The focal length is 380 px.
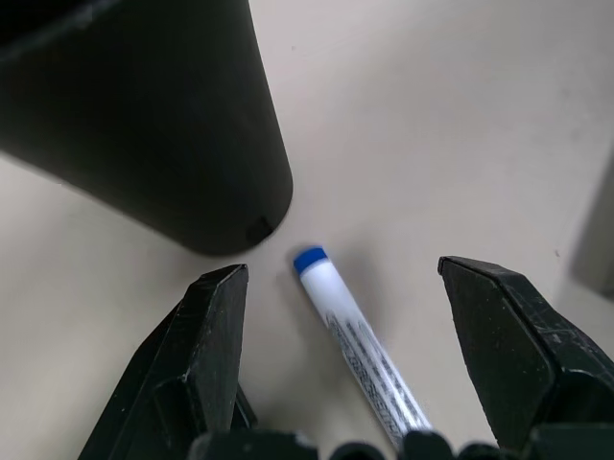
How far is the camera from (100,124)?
0.073 metres

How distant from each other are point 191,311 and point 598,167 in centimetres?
17.3

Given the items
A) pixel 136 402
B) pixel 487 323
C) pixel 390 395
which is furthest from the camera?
pixel 390 395

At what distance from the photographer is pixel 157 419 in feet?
0.198

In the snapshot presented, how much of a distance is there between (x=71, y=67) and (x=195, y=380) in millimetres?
56

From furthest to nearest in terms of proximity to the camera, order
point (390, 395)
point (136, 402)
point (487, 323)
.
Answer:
point (390, 395) > point (487, 323) > point (136, 402)

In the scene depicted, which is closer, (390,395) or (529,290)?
(529,290)

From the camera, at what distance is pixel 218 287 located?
8.1 centimetres

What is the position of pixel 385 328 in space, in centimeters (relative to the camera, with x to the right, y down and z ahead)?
(2.9, 3.5, 13.9)

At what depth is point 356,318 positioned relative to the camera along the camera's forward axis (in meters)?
0.135

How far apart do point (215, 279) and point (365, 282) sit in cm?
7.6

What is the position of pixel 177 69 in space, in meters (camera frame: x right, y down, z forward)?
(-0.026, -0.032, 0.074)

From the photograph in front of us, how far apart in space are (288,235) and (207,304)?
0.290 feet

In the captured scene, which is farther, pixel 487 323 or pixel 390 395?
pixel 390 395

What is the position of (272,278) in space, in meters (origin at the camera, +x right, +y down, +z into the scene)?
(-0.014, 0.019, 0.155)

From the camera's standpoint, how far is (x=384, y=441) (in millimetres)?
125

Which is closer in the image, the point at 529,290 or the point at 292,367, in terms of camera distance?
the point at 529,290

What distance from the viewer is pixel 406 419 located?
119 mm

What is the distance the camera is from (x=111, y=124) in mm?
74

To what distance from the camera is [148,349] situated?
0.217 feet

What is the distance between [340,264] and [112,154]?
95 millimetres

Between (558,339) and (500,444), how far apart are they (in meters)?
0.026

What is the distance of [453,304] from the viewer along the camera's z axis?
9.7 cm
